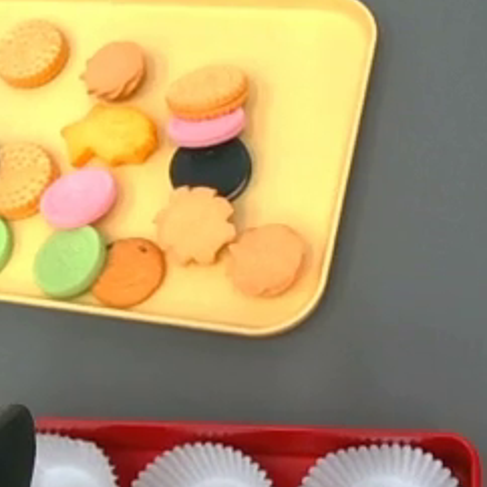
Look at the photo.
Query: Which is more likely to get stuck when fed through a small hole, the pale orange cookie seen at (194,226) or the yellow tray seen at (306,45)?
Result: The yellow tray
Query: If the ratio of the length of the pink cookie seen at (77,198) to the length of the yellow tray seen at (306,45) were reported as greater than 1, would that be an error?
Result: Yes
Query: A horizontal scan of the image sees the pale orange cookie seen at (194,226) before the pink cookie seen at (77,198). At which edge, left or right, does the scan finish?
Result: Left
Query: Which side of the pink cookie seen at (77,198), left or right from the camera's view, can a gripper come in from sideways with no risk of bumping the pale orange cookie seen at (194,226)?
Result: Left
